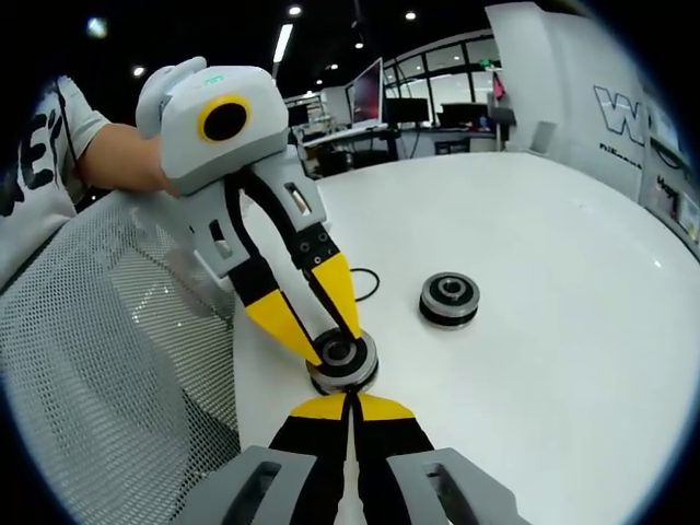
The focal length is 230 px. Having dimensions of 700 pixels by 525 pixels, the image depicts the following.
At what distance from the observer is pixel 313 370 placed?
12.1 cm

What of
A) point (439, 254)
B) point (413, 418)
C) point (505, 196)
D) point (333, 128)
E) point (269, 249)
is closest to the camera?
point (413, 418)

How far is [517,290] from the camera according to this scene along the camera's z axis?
6.21 inches

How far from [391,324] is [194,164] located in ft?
0.496

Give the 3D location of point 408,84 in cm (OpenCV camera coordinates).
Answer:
(98.3, -341.1, 290.4)

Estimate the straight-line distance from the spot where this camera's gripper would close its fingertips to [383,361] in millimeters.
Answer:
22

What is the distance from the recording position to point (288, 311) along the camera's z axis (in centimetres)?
11.5

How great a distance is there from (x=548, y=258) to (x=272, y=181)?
0.261 m

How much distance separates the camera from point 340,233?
28.2cm

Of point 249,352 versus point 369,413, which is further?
point 249,352

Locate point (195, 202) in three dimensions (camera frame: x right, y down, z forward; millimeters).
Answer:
(-84, -41, 98)

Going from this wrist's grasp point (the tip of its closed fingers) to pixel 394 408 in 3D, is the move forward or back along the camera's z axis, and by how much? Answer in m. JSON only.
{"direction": "back", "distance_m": 0.041}

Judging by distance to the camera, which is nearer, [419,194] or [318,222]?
[318,222]

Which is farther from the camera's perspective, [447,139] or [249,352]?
[447,139]

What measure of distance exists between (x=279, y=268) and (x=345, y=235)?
87 millimetres

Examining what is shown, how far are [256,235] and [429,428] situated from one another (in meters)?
0.335

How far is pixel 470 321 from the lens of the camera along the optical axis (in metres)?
0.147

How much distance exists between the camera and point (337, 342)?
0.429 ft

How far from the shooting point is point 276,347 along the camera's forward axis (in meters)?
0.160

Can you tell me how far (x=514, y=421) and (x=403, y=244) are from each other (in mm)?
194

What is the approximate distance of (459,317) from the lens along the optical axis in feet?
0.446

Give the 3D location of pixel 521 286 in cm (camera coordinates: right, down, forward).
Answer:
(14.5, 0.5, 16.1)

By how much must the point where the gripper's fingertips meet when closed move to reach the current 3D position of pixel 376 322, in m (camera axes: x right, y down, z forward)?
(0.013, -0.031, 0.038)

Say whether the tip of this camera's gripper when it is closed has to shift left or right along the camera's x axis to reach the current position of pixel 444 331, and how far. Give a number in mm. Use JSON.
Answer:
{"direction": "right", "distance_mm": 58}

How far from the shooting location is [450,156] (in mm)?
600

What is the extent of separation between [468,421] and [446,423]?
12mm

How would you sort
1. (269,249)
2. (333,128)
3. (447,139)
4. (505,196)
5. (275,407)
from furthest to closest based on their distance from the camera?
1. (333,128)
2. (447,139)
3. (505,196)
4. (269,249)
5. (275,407)
